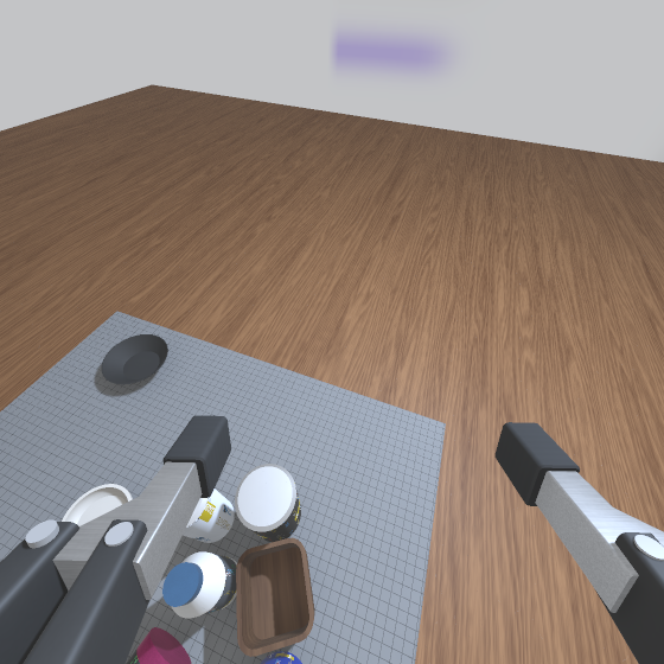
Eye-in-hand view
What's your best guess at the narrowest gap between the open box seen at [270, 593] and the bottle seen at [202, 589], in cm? 0.7 cm
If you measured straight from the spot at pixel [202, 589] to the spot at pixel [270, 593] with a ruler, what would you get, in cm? 12.4 cm
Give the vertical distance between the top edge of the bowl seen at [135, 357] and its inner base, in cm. 2.4 cm
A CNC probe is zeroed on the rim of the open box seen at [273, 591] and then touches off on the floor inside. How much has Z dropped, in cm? 6.1 cm
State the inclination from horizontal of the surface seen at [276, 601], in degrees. 0 degrees
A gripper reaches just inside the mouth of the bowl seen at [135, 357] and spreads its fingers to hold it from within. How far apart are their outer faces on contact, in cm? 10.6 cm
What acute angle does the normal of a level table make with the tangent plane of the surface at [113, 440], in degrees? 90 degrees
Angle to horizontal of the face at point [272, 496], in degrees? 0 degrees
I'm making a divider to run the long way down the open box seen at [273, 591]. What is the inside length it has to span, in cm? 7.7 cm
